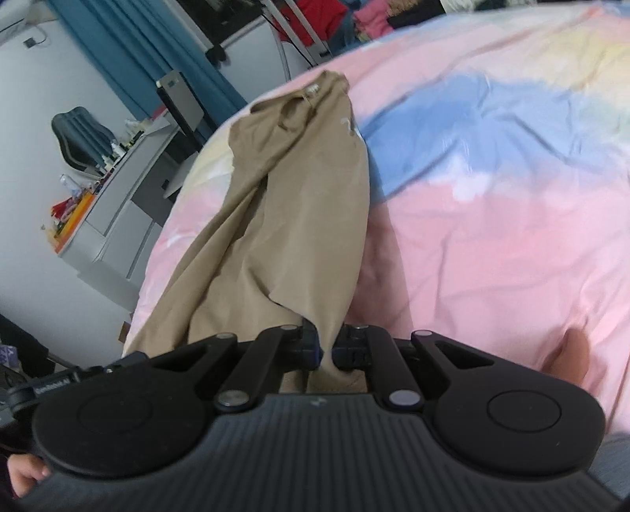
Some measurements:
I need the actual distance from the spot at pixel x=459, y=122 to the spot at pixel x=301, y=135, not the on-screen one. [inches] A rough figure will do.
9

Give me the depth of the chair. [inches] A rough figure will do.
49

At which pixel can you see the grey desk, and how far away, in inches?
x=114, y=197, 43 inches

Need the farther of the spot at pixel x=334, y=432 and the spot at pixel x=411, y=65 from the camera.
spot at pixel x=411, y=65

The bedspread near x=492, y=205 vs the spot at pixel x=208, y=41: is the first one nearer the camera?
Yes.

